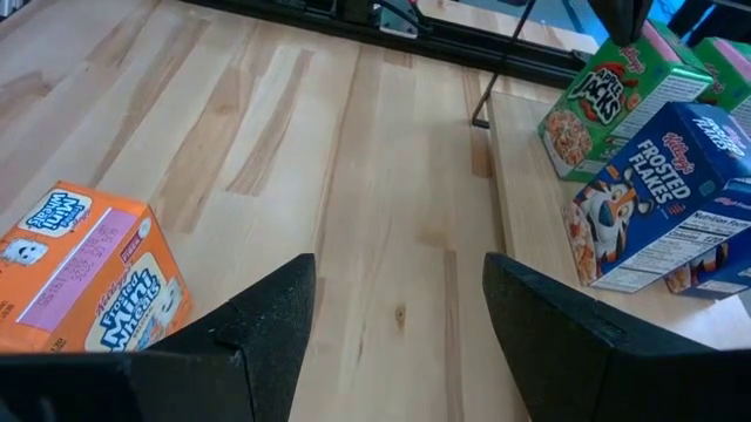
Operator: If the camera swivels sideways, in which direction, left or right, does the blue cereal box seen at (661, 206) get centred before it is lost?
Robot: right
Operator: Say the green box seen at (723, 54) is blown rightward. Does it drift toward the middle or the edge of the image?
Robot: the edge
